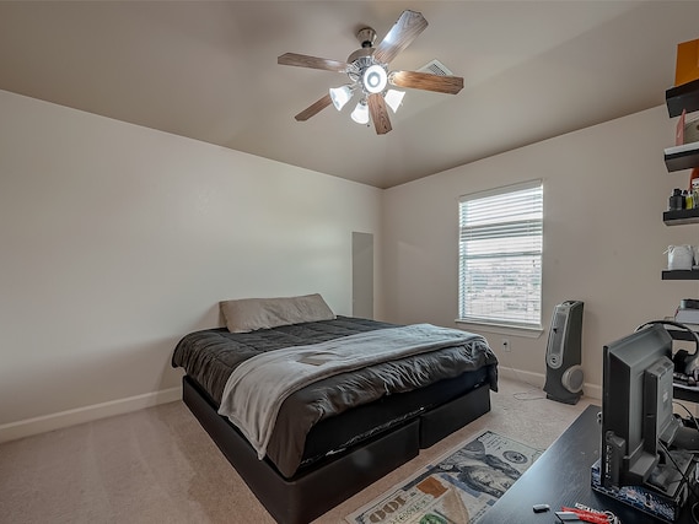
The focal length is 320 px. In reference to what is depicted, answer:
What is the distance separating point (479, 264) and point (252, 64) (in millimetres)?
3165

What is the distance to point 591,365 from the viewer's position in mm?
3049

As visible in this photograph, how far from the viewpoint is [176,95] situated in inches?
107

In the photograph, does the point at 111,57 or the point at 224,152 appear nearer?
the point at 111,57

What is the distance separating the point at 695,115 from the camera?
1.48 metres

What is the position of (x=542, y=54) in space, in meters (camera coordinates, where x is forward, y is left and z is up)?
(2.47, -1.47, 1.59)

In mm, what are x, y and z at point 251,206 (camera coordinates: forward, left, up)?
(3722, 1143, 643)

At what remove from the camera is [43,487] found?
1850 mm

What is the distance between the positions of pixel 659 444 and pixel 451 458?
1408 millimetres

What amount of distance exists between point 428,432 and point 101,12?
3455mm

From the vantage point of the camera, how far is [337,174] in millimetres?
4483

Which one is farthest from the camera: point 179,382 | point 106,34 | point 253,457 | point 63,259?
point 179,382

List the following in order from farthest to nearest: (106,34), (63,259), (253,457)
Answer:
(63,259) → (106,34) → (253,457)

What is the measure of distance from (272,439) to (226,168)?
2.88 metres

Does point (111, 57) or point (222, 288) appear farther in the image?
point (222, 288)

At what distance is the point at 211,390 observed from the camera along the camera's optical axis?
87.5 inches

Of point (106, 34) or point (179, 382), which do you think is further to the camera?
point (179, 382)

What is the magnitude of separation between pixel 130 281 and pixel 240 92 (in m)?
1.97

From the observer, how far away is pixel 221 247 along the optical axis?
11.4ft

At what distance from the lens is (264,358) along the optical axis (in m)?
2.10

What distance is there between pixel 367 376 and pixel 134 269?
241 centimetres

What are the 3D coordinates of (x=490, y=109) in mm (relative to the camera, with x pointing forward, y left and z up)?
(3119, -1368, 1475)

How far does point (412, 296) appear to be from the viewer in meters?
4.67
